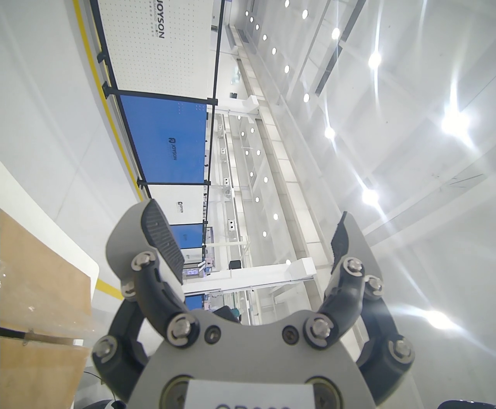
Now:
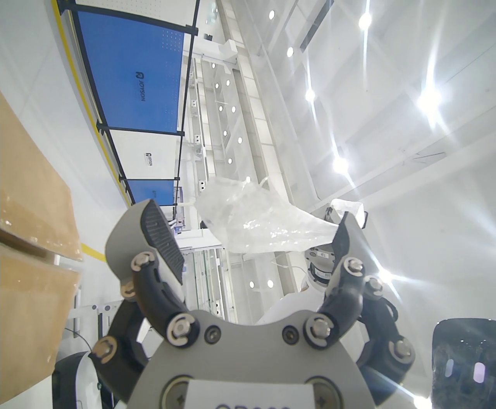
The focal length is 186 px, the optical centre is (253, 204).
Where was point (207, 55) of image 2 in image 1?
[233, 110]
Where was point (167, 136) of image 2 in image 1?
[195, 186]
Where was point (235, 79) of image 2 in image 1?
[258, 126]
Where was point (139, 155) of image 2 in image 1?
[172, 204]
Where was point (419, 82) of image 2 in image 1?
[440, 107]
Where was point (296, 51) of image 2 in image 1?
[312, 96]
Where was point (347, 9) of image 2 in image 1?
[356, 52]
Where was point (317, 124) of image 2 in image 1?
[340, 158]
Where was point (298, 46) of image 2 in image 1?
[313, 91]
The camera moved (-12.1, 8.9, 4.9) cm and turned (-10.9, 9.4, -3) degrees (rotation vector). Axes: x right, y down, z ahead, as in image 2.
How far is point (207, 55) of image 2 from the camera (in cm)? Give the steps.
Same point in image 1: (233, 110)
Lens distortion: too large to triangulate
Depth by eye: about 709.9 cm
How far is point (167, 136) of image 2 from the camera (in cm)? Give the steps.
Same point in image 1: (195, 186)
Lens distortion: small
Without the rotation = (195, 186) rotated by (10.9, -9.4, 3) degrees = (158, 142)
Disparity in x = 158 - 167 = -9 px, too small to triangulate
Depth by eye: about 279.0 cm
